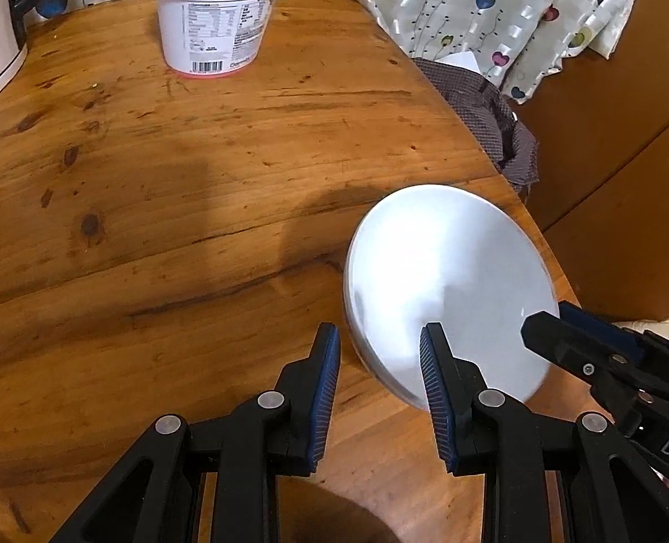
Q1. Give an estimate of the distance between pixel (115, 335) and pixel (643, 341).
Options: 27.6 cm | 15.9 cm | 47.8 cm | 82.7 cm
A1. 27.6 cm

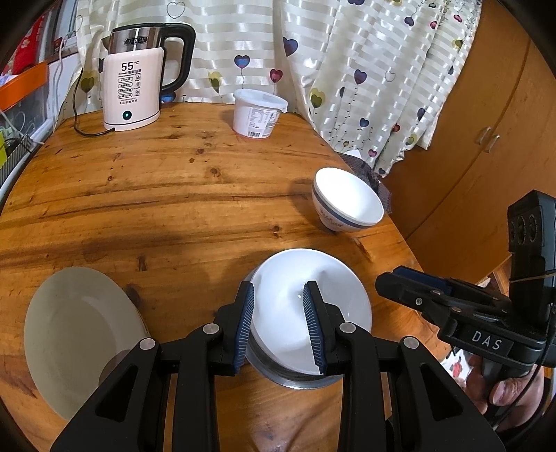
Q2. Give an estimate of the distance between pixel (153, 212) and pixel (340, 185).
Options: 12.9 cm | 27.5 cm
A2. 27.5 cm

